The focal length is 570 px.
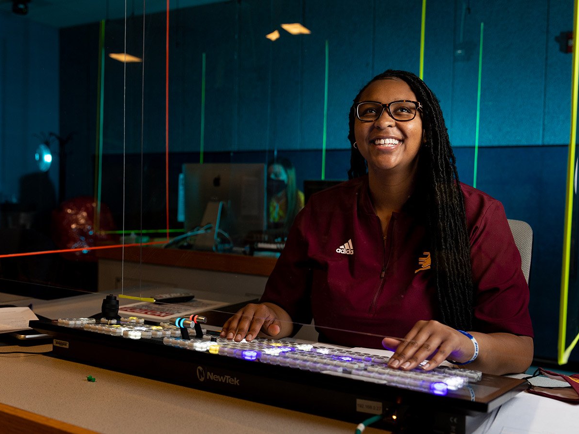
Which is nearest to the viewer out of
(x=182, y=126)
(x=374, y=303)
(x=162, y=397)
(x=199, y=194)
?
(x=162, y=397)

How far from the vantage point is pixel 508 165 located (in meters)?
3.22

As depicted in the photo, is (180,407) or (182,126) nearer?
(180,407)

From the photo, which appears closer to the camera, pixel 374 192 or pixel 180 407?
pixel 180 407

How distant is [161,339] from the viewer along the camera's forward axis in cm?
93

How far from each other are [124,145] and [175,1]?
15.3 inches

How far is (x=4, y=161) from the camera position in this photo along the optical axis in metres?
1.60

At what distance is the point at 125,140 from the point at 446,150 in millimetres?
722

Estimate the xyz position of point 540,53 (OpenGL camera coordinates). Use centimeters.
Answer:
(100, 65, -223)

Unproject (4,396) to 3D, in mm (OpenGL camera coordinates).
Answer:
(-406, -256, -844)

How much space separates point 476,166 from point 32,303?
250 centimetres

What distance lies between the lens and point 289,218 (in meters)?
3.25

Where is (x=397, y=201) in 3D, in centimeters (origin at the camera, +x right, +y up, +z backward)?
(23, 3, -120)

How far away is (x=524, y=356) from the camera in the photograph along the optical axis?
1041 millimetres

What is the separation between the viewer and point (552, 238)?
3.04m

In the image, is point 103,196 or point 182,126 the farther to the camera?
point 182,126

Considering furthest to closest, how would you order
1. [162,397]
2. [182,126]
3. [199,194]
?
[199,194] > [182,126] > [162,397]

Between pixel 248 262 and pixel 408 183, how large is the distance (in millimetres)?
613

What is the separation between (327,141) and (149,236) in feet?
2.92

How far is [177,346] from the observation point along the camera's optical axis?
88 cm

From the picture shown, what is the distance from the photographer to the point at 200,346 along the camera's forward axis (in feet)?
2.84

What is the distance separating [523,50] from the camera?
2278 mm

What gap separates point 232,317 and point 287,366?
310 mm
